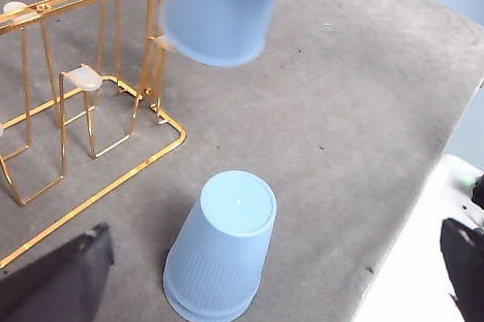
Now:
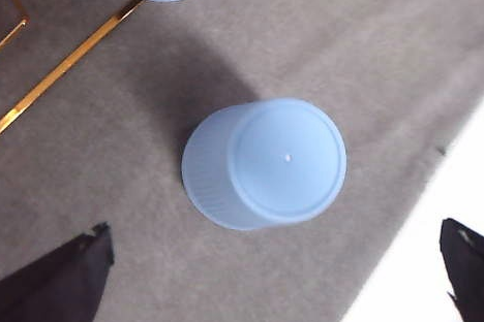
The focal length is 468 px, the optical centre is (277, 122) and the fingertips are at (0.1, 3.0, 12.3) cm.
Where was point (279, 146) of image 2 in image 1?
[232, 195]
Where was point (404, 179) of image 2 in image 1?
[343, 290]
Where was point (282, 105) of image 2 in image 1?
[234, 175]
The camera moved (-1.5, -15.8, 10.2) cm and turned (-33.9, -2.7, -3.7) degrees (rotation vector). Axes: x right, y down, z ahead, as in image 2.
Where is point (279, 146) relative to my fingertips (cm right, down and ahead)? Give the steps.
Match in image 1: (232, 195)
Lens distortion: small
Corrected for the turn = (232, 195) rotated by (33.9, 2.7, 3.7) degrees = (256, -99)
Shift in y = -99 - 146 = -245 px
Pixels from centre = -99 - 122 = -221 px
Depth = (focal length · move down - pixels from centre · move ahead) / shift = (468 · (-15.8) - (-221) · 10.2) / (-245) = (-7394.4 - (-2254.2)) / (-245) = -5140.2 / (-245) = 21.0 cm
Right of the camera = (x - centre x) · depth / focal length = (279 - 277) · 21.0 / 468 = 0.1 cm
Down from the camera = (y - centre y) · depth / focal length = (146 - 122) · 21.0 / 468 = 1.1 cm
From the fingertips = (right, down, depth) - fingertips = (0.1, 1.1, 21.0) - (0.1, 3.0, 12.3) = (0.0, -1.9, 8.7) cm
Would the fingertips close on that exact spot? no
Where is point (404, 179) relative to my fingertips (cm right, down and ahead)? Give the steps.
Match in image 1: (343, 290)
Lens distortion: small
Corrected for the turn = (343, 290) rotated by (33.9, 2.7, 3.7) degrees = (362, 9)
Shift in y = 9 - 179 = -170 px
Pixels from centre = 9 - 122 = -113 px
Depth = (focal length · move down - pixels from centre · move ahead) / shift = (468 · (-15.8) - (-113) · 10.2) / (-170) = (-7394.4 - (-1152.6)) / (-170) = -6241.8 / (-170) = 36.7 cm
Right of the camera = (x - centre x) · depth / focal length = (404 - 277) · 36.7 / 468 = 10.0 cm
Down from the camera = (y - centre y) · depth / focal length = (179 - 122) · 36.7 / 468 = 4.5 cm
From the fingertips = (right, down, depth) - fingertips = (10.0, 4.5, 36.7) - (0.1, 3.0, 12.3) = (9.9, 1.5, 24.4) cm
Would the fingertips close on that exact spot? no
